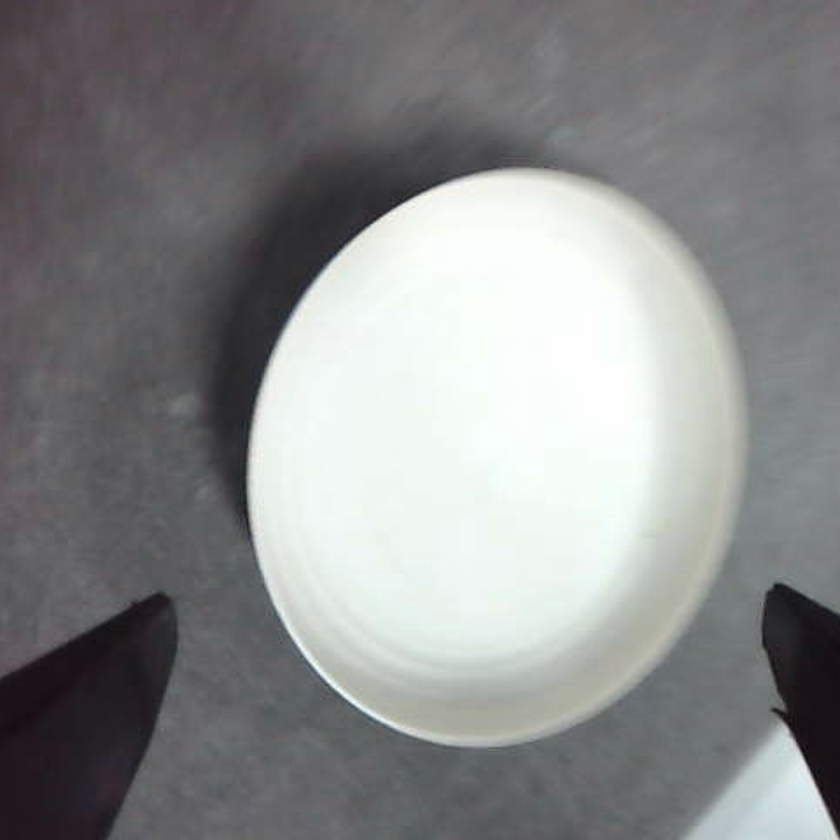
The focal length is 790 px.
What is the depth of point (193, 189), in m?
0.266
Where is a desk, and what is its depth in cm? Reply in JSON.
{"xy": [77, 261], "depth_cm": 25.3}
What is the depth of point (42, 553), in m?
0.257
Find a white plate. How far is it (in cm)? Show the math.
Location: (496, 455)
Endpoints: (497, 172), (497, 746)
Size in the image = 746 - 172 = 574 px
True size ~ 20.9 cm
Distance = focal length * true size / size in the image = 790 * 20.9 / 574 = 28.8 cm
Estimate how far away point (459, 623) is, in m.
0.315
